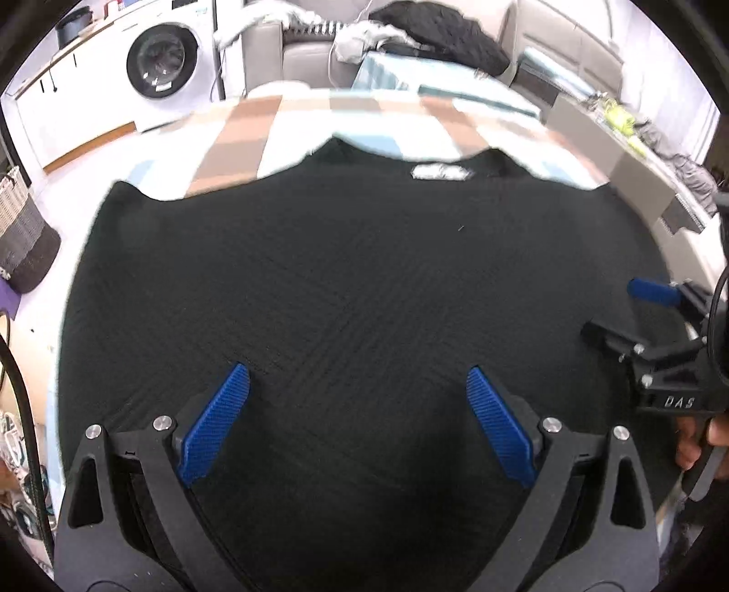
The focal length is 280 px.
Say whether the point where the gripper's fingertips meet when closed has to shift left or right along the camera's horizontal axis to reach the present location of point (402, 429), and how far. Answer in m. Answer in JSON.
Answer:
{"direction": "right", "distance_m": 0.022}

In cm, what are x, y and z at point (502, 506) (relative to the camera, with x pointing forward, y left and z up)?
(9.4, -7.3, -10.8)

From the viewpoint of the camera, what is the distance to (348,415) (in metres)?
0.119

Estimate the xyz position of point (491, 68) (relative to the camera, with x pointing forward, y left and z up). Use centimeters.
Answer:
(109.6, -78.1, 126.5)

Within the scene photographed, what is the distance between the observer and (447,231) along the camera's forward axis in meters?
0.197

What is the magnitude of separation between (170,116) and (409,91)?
150.9 centimetres

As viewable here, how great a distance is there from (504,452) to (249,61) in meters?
1.569

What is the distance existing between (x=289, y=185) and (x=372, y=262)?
9.5 cm

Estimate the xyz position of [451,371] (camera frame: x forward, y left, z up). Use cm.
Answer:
(13.6, -5.0, -4.3)

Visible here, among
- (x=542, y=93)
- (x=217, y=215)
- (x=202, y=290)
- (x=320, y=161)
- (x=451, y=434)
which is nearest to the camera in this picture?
(x=451, y=434)

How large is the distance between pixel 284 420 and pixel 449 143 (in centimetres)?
33.7

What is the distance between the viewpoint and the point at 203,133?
0.865ft

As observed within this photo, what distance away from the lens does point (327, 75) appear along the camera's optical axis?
108.5 centimetres

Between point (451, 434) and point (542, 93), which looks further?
point (542, 93)

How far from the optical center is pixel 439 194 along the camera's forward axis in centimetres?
22.0

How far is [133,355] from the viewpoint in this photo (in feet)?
0.395

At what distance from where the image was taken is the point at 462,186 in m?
0.231

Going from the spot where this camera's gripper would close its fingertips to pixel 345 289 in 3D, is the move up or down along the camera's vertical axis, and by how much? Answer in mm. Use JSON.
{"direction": "up", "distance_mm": 35}

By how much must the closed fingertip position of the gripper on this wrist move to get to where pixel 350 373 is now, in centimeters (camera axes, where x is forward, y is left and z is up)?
(0.1, 0.2, -0.6)

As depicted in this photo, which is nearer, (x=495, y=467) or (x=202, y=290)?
(x=495, y=467)

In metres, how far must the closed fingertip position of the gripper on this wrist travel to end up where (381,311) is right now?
0.036

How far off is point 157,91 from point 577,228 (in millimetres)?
1940

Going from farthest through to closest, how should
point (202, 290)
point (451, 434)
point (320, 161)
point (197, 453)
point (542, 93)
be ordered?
1. point (542, 93)
2. point (320, 161)
3. point (202, 290)
4. point (451, 434)
5. point (197, 453)

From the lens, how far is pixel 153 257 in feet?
0.517

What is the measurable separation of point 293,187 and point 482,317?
16.4 centimetres

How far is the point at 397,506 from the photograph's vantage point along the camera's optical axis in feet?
0.316
